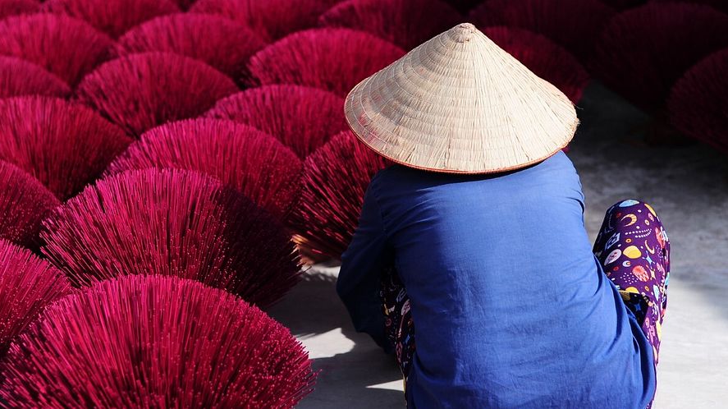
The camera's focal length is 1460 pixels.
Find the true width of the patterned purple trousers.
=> 1.2 feet.
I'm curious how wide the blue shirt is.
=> 1.6 feet.
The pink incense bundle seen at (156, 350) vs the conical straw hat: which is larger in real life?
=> The pink incense bundle.
